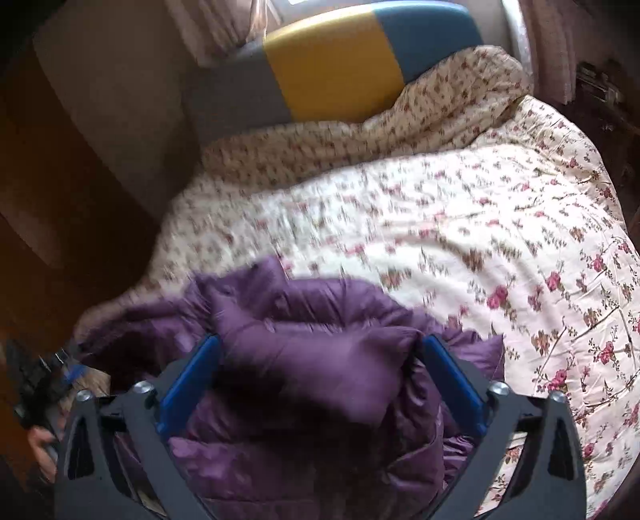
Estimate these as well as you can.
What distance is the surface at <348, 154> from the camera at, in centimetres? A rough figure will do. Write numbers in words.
Seventy centimetres
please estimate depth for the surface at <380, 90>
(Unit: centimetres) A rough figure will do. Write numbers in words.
Sixty centimetres
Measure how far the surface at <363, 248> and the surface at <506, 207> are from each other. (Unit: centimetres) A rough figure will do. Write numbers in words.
Twenty-five centimetres
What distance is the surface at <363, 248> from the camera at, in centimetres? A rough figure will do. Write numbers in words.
Thirty-two centimetres
